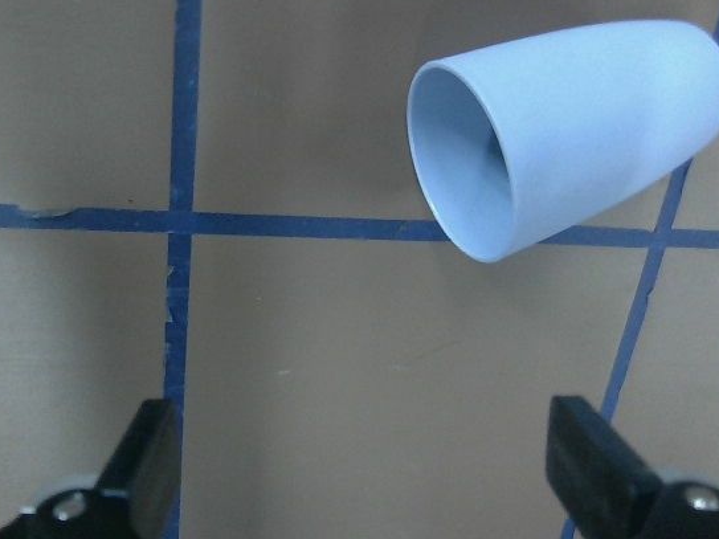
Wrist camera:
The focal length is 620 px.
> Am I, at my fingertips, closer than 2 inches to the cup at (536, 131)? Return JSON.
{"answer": false}
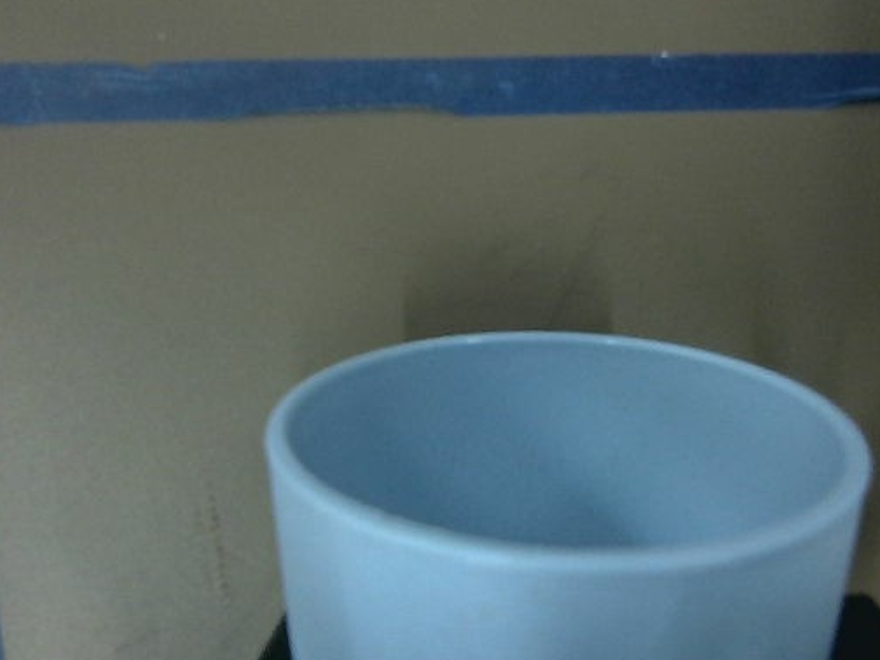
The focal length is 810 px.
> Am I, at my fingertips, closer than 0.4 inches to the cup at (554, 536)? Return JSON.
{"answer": false}
